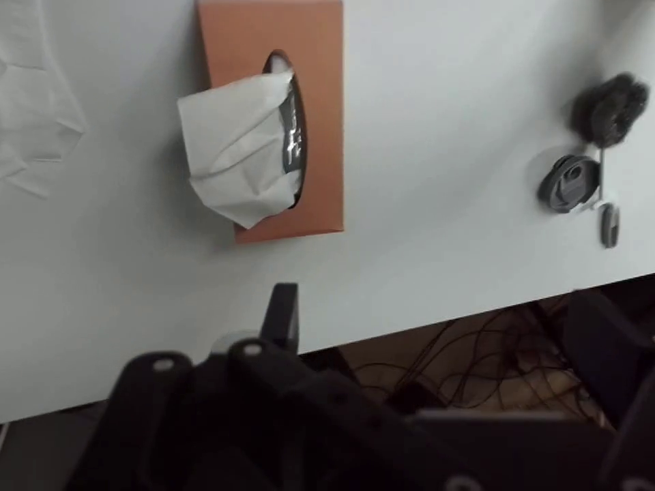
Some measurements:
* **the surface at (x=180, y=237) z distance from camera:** 26.1 inches
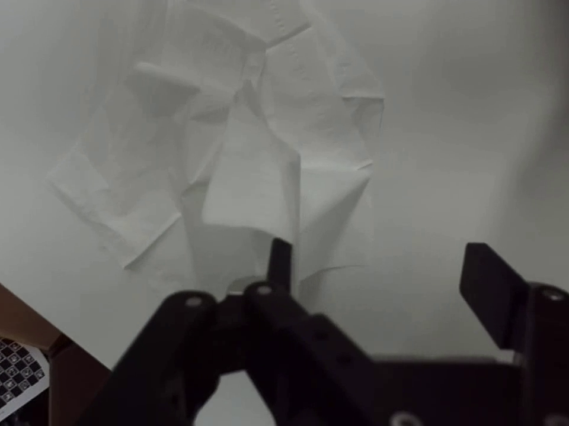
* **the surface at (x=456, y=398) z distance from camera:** 3.3 inches
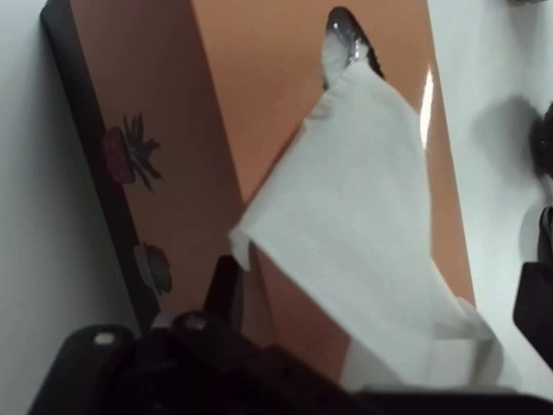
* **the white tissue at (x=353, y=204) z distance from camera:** 6.5 inches
